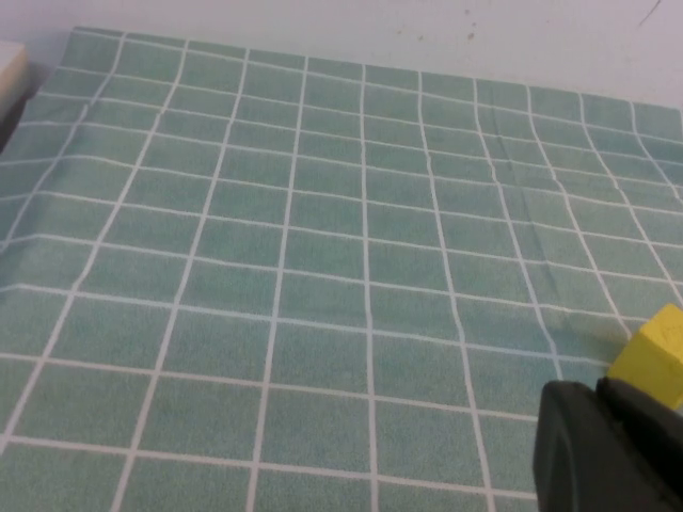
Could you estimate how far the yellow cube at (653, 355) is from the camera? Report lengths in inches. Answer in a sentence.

From the viewpoint of this photo, the yellow cube at (653, 355) is 12.4in away.

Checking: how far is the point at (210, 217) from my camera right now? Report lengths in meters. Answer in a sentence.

The point at (210, 217) sits 0.376m from the camera.

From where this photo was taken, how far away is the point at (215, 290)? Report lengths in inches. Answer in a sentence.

The estimated depth of the point at (215, 290) from the camera is 13.1in.

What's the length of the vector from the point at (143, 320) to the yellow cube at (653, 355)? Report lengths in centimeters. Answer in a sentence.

As the crow flies, the point at (143, 320) to the yellow cube at (653, 355) is 24.5cm.

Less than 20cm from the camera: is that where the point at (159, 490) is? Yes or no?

no

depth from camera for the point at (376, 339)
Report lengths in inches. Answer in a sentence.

In this image, the depth of the point at (376, 339) is roughly 12.9in.

